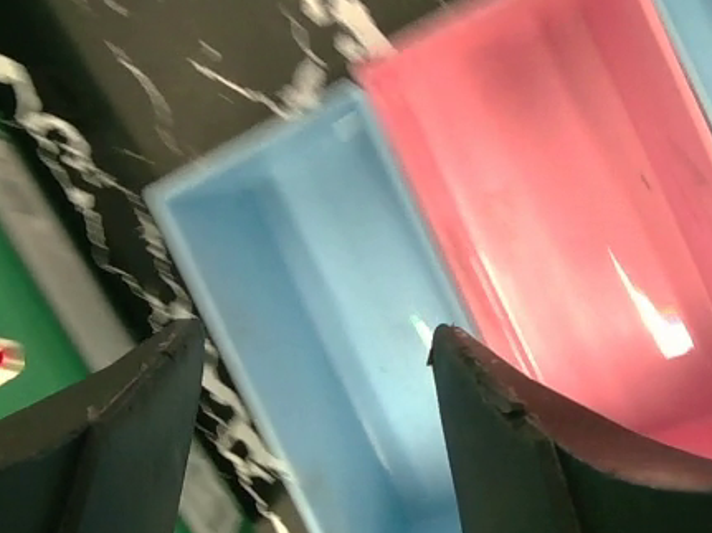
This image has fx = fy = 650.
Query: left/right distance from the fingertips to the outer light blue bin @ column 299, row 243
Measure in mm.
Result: left: 9
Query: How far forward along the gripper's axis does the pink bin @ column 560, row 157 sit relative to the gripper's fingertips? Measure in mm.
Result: 97
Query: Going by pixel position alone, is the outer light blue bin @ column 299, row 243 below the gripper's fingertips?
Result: no
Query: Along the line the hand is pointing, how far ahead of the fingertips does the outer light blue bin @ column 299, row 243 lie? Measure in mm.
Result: 90
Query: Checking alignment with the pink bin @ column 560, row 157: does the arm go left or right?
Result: right
